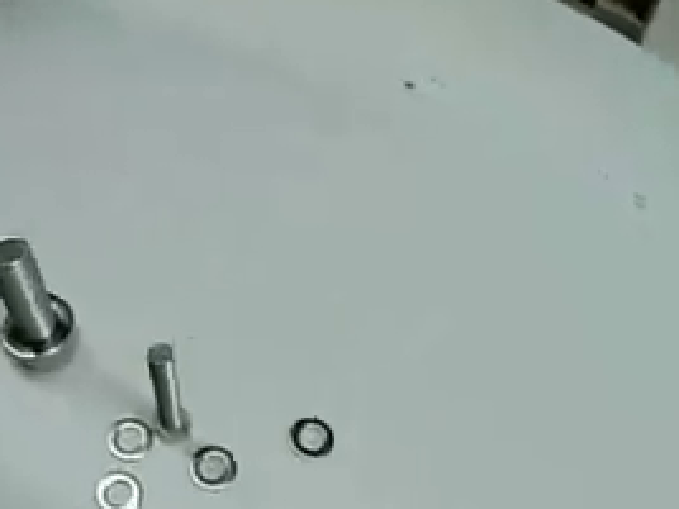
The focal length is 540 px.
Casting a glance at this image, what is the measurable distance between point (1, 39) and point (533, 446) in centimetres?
56.2

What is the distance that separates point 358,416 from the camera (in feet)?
0.755

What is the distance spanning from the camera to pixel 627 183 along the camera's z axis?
43.2 cm

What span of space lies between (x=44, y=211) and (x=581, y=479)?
0.327 meters

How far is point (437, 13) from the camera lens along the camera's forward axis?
0.609m

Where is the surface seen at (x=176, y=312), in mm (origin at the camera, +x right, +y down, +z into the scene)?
(-78, 28, 248)

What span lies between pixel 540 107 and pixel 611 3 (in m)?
4.396

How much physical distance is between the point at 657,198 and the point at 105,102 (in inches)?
18.65

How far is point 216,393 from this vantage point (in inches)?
8.79

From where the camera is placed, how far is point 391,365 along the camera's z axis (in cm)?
25.2

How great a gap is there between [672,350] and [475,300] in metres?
0.155

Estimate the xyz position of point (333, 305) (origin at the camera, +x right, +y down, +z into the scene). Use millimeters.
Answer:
(-3, 25, 270)

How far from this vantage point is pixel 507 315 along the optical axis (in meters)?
0.290

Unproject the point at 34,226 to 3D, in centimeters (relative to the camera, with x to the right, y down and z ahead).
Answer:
(-17.1, -2.1, 26.9)

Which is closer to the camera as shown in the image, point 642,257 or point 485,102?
point 642,257

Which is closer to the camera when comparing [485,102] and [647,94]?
[485,102]

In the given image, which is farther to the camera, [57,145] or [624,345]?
[57,145]

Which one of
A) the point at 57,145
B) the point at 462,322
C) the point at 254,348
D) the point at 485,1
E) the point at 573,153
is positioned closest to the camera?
the point at 254,348

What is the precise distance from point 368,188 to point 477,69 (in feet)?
0.848

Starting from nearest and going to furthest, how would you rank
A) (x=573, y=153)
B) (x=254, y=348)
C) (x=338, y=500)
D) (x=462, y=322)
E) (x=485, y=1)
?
(x=338, y=500)
(x=254, y=348)
(x=462, y=322)
(x=573, y=153)
(x=485, y=1)

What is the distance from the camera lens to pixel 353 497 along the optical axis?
8.03 inches

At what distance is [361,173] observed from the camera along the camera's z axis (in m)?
0.349

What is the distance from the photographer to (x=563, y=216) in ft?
1.207
